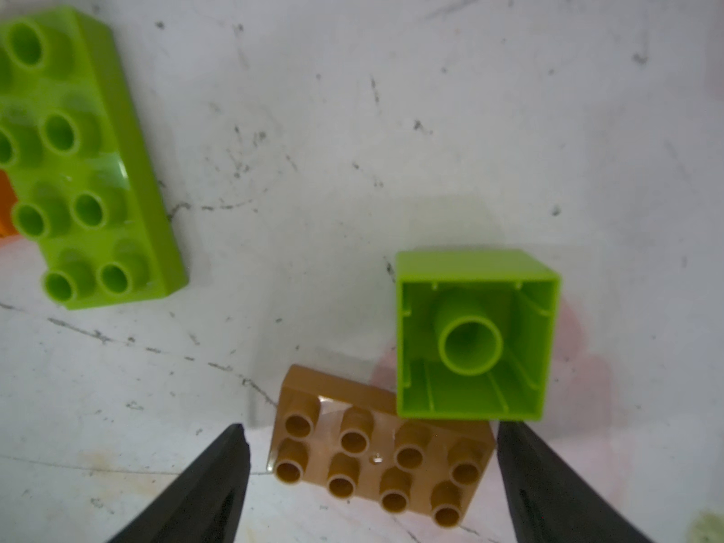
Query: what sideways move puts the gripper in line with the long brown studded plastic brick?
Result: 0.8 cm to the left
